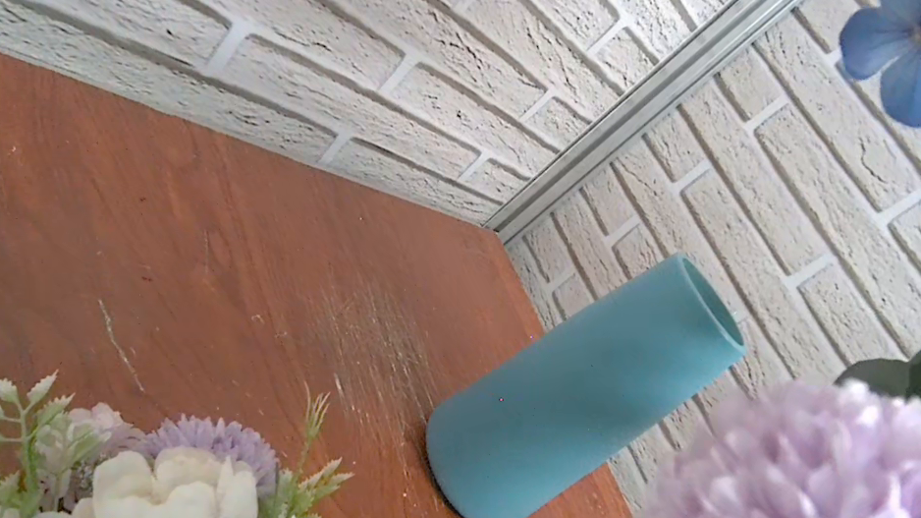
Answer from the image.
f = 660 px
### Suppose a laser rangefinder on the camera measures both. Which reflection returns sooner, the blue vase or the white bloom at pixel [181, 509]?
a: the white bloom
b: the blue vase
a

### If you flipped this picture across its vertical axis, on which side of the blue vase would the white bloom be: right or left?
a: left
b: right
b

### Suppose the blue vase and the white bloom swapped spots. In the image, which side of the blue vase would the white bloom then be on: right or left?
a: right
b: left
a

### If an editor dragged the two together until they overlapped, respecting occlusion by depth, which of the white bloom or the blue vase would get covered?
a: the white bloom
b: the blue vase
b

